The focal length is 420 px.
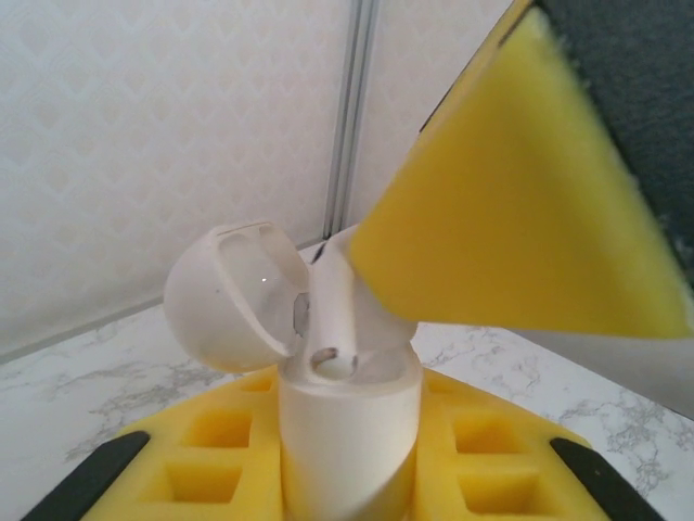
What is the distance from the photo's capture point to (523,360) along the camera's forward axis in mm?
610

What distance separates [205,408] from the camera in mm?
73

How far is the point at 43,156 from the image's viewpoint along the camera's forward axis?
17.71 inches

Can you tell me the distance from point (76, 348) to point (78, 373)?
0.05 meters

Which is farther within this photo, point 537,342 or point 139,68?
point 537,342

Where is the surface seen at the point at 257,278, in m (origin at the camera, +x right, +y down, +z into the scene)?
(-0.015, 0.003, 0.074)

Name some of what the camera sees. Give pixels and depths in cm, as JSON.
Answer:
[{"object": "white charging case", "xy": [350, 429], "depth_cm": 5.9}]

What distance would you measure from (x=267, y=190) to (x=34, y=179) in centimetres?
35.3

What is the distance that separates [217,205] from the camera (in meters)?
0.67

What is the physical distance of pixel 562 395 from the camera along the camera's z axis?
0.56 metres

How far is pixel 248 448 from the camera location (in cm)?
6.4

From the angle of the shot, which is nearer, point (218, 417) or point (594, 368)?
point (218, 417)

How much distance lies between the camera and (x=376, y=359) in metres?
0.06

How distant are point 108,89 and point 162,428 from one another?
0.52 metres

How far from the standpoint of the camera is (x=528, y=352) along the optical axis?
631 millimetres

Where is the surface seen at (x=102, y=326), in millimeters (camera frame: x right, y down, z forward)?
(-318, 87, 549)

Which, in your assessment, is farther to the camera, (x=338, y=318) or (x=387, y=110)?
(x=387, y=110)

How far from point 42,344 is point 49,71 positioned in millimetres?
314
